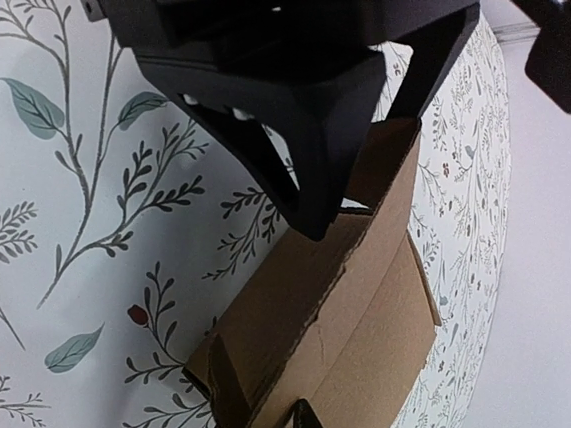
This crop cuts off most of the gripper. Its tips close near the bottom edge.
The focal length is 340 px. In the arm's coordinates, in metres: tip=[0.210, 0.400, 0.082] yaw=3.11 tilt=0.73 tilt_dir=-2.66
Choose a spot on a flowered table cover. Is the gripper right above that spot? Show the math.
Flowered table cover: at (104, 229)
Spot straight below the gripper: (266, 413)
Offset right in the image ~ -0.026 m
Offset up in the image ~ 0.054 m
Image right, in the arm's axes = (cos(yaw), sin(yaw)) = (cos(3.11), sin(3.11)) = (-1.000, 0.032)
Image up, in the arm's axes = (-sin(yaw), cos(yaw)) = (-0.032, -1.000)
Move = offset right * image right + offset up * image up = -0.026 * (-1.000, 0.032) + 0.054 * (-0.032, -1.000) = (0.024, -0.055) m
Target = tip + move = (0.210, 0.400) + (0.024, -0.055) = (0.234, 0.345) m
Length of the move = sqrt(0.024**2 + (-0.055)**2) = 0.060 m
Lined up (within 0.02 m)? 0.060 >= 0.02, so no
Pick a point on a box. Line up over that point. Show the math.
Box: at (328, 327)
Spot straight below the gripper: (266, 413)
Offset right in the image ~ 0.014 m
Offset up in the image ~ 0.028 m
Image right, in the arm's axes = (cos(yaw), sin(yaw)) = (cos(3.11), sin(3.11)) = (-1.000, 0.032)
Image up, in the arm's axes = (-sin(yaw), cos(yaw)) = (-0.032, -1.000)
Move = offset right * image right + offset up * image up = 0.014 * (-1.000, 0.032) + 0.028 * (-0.032, -1.000) = (-0.015, -0.028) m
Target = tip + move = (0.210, 0.400) + (-0.015, -0.028) = (0.195, 0.372) m
Length of the move = sqrt((-0.015)**2 + (-0.028)**2) = 0.032 m
Lined up already (within 0.02 m)? 0.032 >= 0.02, so no
